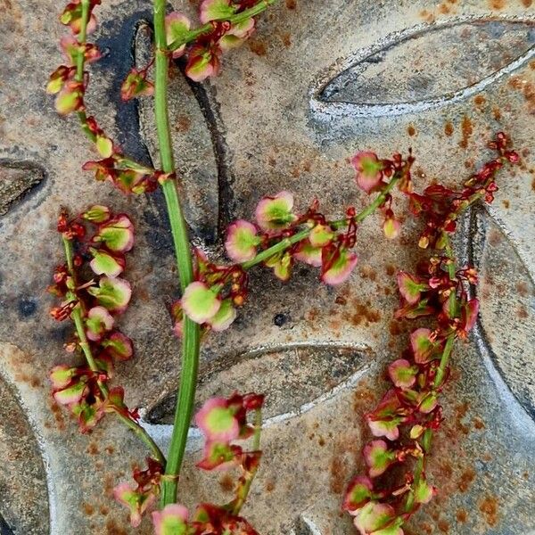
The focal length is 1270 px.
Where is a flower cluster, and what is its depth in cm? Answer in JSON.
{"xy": [290, 243], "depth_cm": 15.9}
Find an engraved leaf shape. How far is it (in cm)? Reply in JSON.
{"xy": [280, 377], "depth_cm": 18.1}
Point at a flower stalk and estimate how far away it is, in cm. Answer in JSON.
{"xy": [96, 368], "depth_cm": 17.2}
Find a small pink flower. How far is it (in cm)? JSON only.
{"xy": [176, 30], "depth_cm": 17.0}
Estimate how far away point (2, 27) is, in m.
0.175
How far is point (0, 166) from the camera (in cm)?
17.6
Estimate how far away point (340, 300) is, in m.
0.181
